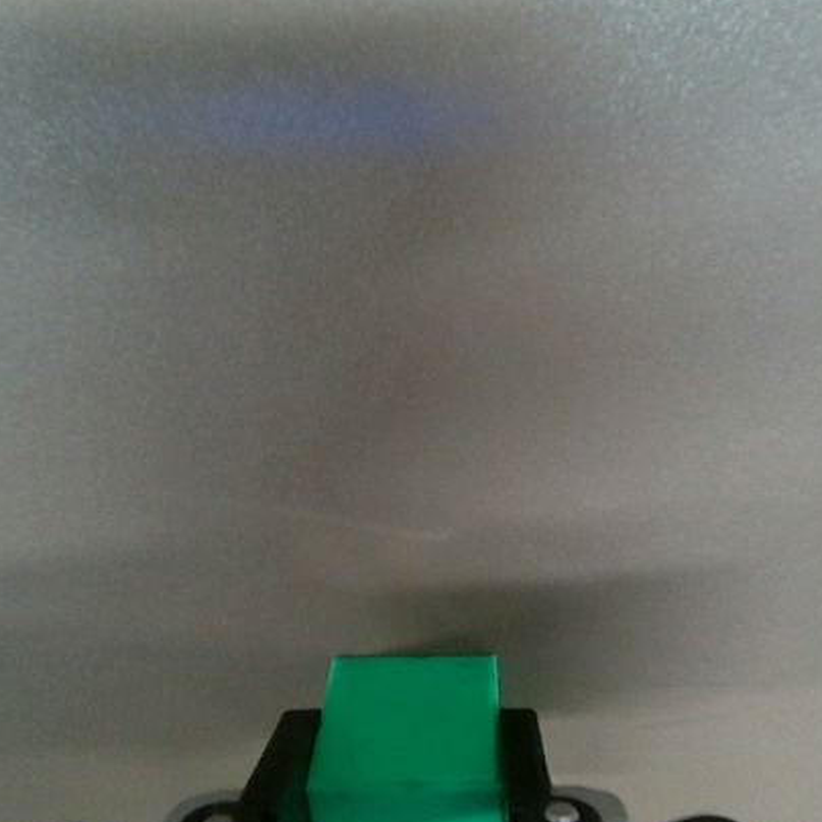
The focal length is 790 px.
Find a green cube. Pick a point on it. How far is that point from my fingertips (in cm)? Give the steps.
Where the fingertips would meet: at (408, 751), depth ~ 16.4 cm
Green cube: at (403, 786), depth ~ 13.5 cm
Forward = object depth - fingertip depth = 13.5 - 16.4 = -2.9 cm
Right of the fingertips ~ 0.1 cm
Down from the fingertips ~ -0.5 cm
Total distance = sqrt(forward**2 + right**2 + down**2) = sqrt((-2.9)**2 + 0.1**2 + (-0.5)**2) = 2.9 cm
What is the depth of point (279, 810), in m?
0.125
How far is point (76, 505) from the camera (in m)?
0.150
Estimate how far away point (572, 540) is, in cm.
15.2
